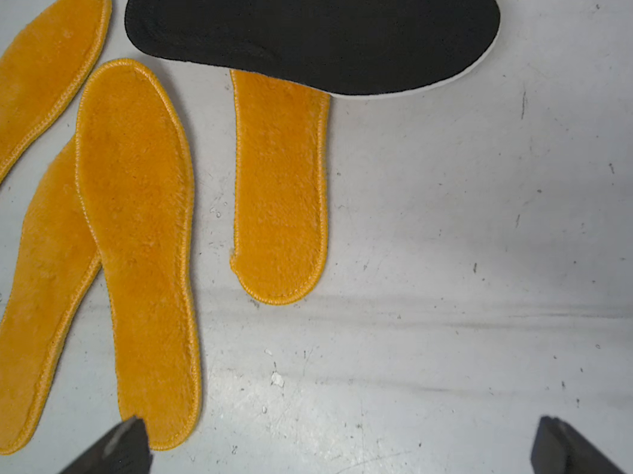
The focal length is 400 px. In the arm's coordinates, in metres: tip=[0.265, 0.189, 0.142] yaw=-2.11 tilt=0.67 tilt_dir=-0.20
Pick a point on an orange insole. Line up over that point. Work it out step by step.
Orange insole: pixel (133, 155)
Where the gripper would land: (405, 353)
Gap right in the image ~ -0.179 m
Gap up in the image ~ 0.112 m
Image right, in the arm's axes = (cos(yaw), sin(yaw)) = (cos(-2.11), sin(-2.11)) = (-0.513, -0.858)
Image up, in the arm's axes = (-sin(yaw), cos(yaw)) = (0.858, -0.513)
Move = gap right * image right + gap up * image up = -0.179 * (-0.513, -0.858) + 0.112 * (0.858, -0.513) = (0.188, 0.096) m
Goal = tip + move = (0.265, 0.189) + (0.188, 0.096) = (0.453, 0.285) m
Length of the move = sqrt(0.188**2 + 0.096**2) = 0.211 m
Lined up before moving (within 0.02 m)? 0.211 >= 0.02, so no
